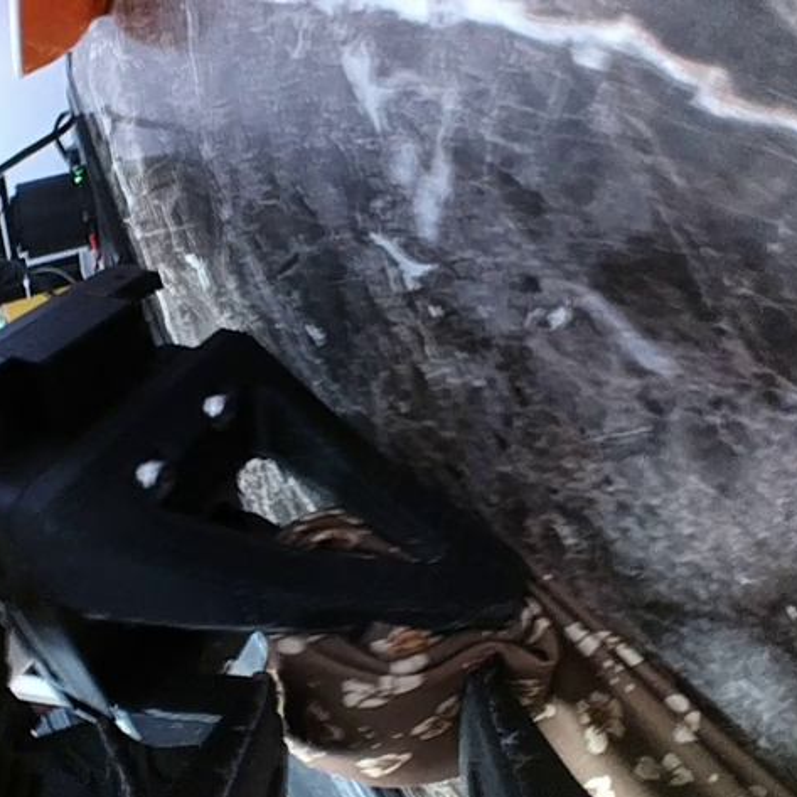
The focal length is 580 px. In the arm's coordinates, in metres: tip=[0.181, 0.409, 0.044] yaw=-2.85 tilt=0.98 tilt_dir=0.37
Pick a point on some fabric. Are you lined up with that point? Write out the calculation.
Fabric: pixel (371, 703)
Where the gripper would land if it went straight down: (508, 617)
Gap right in the picture ≈ 0.003 m
Gap up in the picture ≈ 0.004 m
Picture right, in the arm's axes = (cos(yaw), sin(yaw)) = (cos(-2.85), sin(-2.85)) = (-0.958, -0.287)
Picture up, in the arm's axes = (-sin(yaw), cos(yaw)) = (0.287, -0.958)
Move = gap right × picture right + gap up × picture up = 0.003 × (-0.958, -0.287) + 0.004 × (0.287, -0.958) = (-0.002, -0.005) m
Target = tip + move = (0.181, 0.409) + (-0.002, -0.005) = (0.179, 0.404) m
Length of the move = √((-0.002)² + (-0.005)²) = 0.005 m
Lined up (within 0.02 m)? 0.005 < 0.02, so yes
